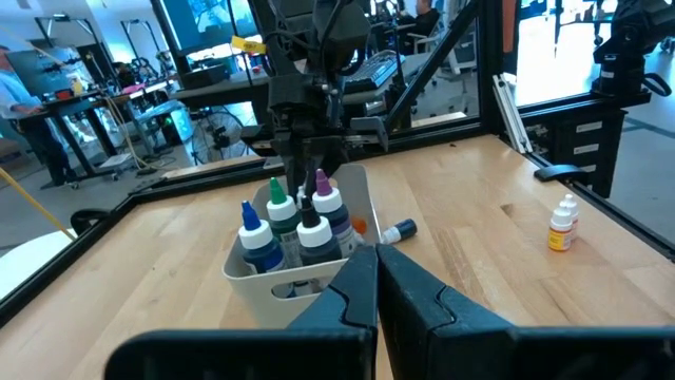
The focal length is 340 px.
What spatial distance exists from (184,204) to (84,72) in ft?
13.680

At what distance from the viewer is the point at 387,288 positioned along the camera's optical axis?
8.6cm

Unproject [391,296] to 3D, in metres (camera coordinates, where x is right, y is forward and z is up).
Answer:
(0.013, 0.083, -0.025)

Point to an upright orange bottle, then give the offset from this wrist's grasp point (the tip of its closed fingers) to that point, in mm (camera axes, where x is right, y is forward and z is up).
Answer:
(564, 224), offset (203, 213, -10)

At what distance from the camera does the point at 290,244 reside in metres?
0.320

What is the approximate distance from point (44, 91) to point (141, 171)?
119.8 centimetres

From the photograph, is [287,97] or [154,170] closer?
[287,97]

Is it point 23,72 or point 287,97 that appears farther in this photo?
point 23,72

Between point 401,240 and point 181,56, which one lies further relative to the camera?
point 181,56

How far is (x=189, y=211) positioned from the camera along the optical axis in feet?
2.013

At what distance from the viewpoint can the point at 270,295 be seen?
0.903ft

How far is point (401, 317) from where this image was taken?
0.251ft

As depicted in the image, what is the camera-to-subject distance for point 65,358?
0.346 m

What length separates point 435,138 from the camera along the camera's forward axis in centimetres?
65.4

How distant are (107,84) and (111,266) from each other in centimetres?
416.6

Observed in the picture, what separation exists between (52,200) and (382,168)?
4.261 m

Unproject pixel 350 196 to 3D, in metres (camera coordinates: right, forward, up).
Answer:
(0.013, 0.440, -0.004)

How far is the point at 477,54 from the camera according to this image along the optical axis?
58.9 centimetres
